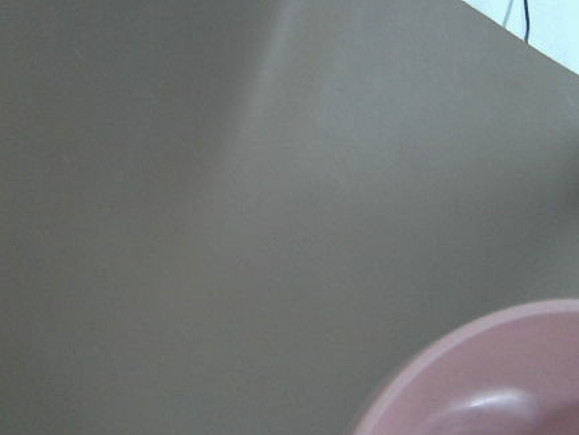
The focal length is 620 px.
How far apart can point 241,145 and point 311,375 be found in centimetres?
14.7

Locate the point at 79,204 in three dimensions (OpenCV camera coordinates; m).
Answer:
(-0.112, -0.007, 0.330)

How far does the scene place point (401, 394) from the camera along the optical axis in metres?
0.18

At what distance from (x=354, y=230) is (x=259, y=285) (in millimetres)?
73

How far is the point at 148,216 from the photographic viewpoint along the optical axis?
0.34 metres

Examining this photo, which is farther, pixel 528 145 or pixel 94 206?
pixel 528 145

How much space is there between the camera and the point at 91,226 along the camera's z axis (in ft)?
1.09

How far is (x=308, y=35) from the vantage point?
0.39m

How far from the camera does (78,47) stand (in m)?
0.33

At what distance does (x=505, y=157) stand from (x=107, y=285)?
291 mm

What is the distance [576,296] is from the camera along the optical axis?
18.94 inches

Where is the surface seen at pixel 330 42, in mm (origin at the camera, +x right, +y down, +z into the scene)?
(25, -110, 397)

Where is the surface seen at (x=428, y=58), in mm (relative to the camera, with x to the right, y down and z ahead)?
(93, -107, 427)

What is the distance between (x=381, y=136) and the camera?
410 millimetres

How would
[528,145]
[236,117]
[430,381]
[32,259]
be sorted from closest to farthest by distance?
[430,381] → [32,259] → [236,117] → [528,145]

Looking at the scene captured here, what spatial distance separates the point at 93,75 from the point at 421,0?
0.739ft

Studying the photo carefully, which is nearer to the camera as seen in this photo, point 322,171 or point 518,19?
point 322,171

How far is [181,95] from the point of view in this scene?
13.98 inches

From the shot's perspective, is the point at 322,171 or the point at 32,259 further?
the point at 322,171

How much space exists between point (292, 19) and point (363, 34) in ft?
0.17

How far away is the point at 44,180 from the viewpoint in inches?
12.71

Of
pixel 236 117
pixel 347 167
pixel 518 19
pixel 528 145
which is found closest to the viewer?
pixel 236 117

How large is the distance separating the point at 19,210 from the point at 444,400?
0.23m
